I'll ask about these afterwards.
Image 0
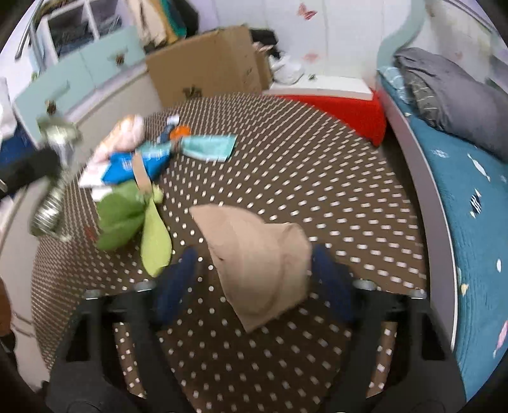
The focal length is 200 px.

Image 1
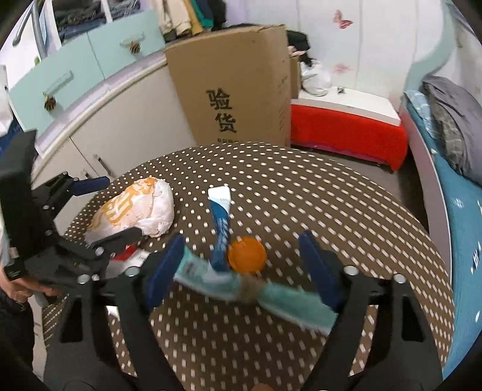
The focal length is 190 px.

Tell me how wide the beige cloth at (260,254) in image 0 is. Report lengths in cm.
6.3 cm.
